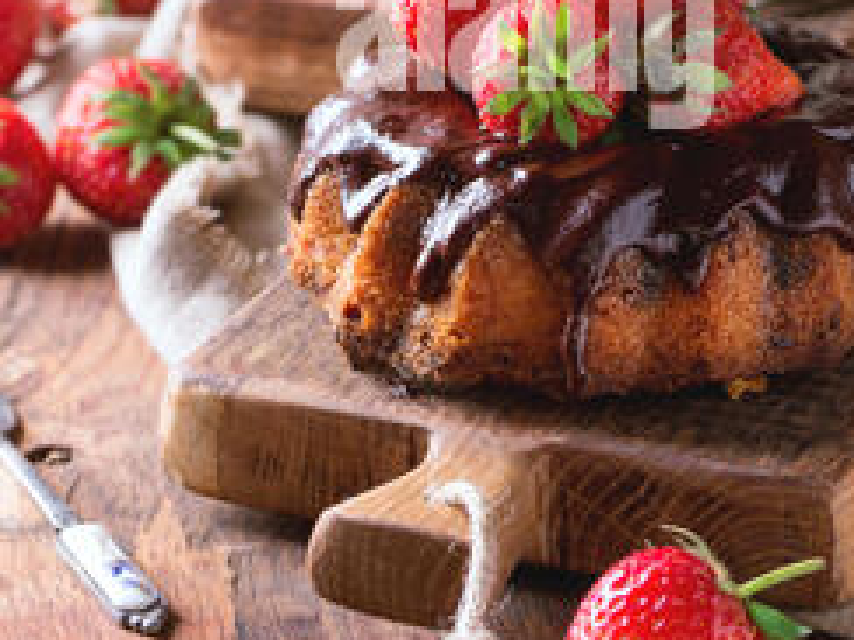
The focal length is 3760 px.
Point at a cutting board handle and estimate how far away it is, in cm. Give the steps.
Pixel: (428, 533)
Edges: (316, 589), (537, 473)
Span in the image = sqrt((537 - 316)^2 + (589 - 473)^2) = 250 px
Real span ≈ 5.8 cm
Distance from the camera = focal length * real span / span in the image = 3760 * 5.8 / 250 = 87.2 cm
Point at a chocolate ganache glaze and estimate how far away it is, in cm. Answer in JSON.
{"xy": [621, 173], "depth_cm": 90.9}
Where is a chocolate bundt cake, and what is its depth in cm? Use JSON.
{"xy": [614, 239], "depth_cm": 90.4}
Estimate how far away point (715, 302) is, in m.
0.914
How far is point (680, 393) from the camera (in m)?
0.924
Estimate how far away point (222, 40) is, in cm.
117.9
